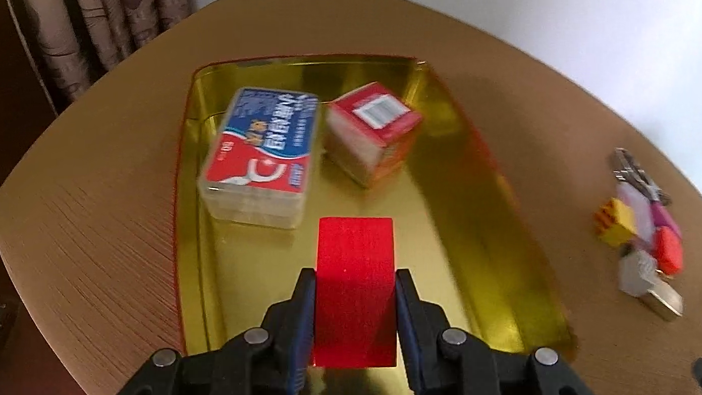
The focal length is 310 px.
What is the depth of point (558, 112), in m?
0.327
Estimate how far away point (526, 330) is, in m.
0.152
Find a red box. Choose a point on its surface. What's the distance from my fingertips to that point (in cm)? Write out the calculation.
Where the fingertips would meet: pixel (356, 272), depth ≈ 13.1 cm
Red box: pixel (372, 131), depth ≈ 18.2 cm
Ahead = object depth - fingertip depth = 18.2 - 13.1 = 5.1 cm
Right of the fingertips ≈ 0.9 cm
Down from the fingertips ≈ -7.0 cm
Total distance = √(ahead² + right² + down²) = √(5.1² + 0.9² + (-7.0)²) = 8.7 cm
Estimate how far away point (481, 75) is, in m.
0.331
